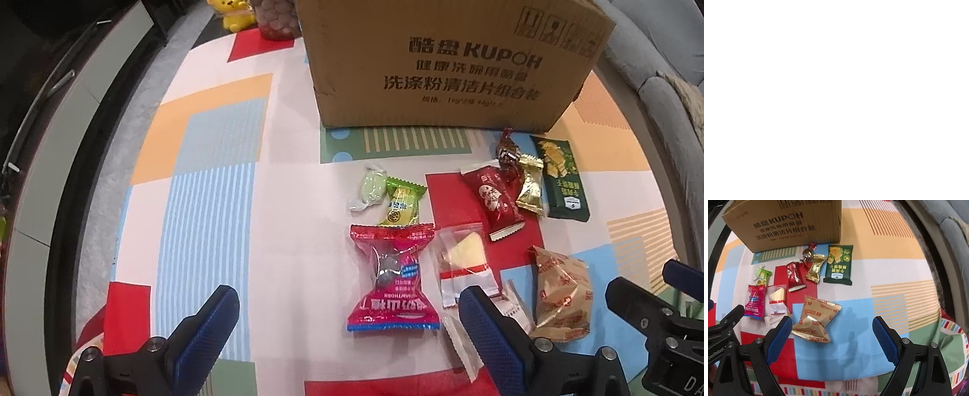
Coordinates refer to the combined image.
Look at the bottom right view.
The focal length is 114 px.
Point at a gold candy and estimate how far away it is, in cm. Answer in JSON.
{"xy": [816, 270], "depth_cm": 21.8}
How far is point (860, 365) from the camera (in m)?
0.17
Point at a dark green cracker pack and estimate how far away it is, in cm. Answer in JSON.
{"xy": [840, 265], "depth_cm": 21.5}
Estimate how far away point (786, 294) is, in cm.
21.4
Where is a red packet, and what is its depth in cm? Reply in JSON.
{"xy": [794, 276], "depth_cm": 20.5}
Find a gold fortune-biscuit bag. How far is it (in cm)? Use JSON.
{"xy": [816, 320], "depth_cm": 15.6}
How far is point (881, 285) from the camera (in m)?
0.21
